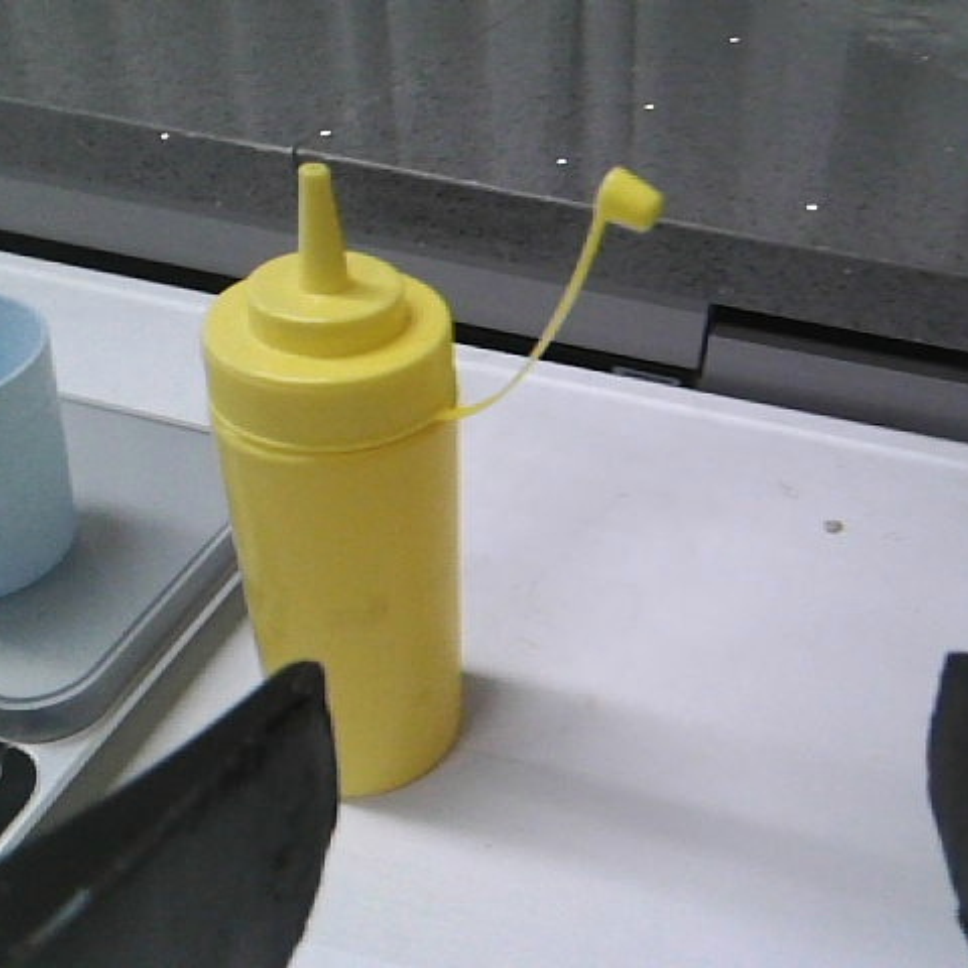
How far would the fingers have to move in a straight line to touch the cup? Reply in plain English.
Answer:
Distance from the fingertips to the cup: 0.283 meters.
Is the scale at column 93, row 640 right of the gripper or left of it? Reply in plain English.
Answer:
In the photo, the scale is found to the left of the gripper.
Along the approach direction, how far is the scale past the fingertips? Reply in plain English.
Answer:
To be level with the scale, the gripper must still advance 0.183 meters.
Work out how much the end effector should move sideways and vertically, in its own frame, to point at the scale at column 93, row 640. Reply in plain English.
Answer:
Aligning the claw with the scale at column 93, row 640 in the gripper frame takes 0.178 meters to the left and 0.097 meters down.
